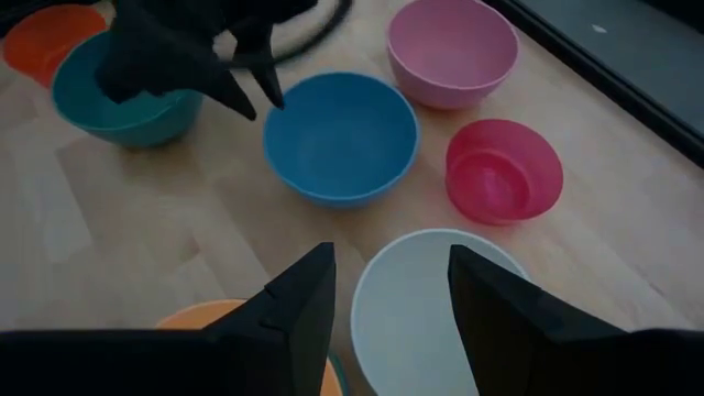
Any idea how far the spot at pixel (647,142) is from the spot at pixel (197,191)? Answer in cm. Answer in JSON.
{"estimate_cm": 53.8}
Camera-to-spot at pixel (647,142) range? Answer in cm. Answer in JSON.
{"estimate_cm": 43.6}
From the camera's point of view, which is nearer: the spot at pixel (327,277) or the spot at pixel (55,204)? Answer in JSON.
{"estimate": "spot at pixel (327,277)"}
What's the camera depth reading for the spot at pixel (197,191)? Answer in cm. Answer in JSON.
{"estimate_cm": 39.9}
How far does the spot at pixel (619,28) lie from the point of view of this shot? Answer in cm. Answer in JSON.
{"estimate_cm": 170.1}
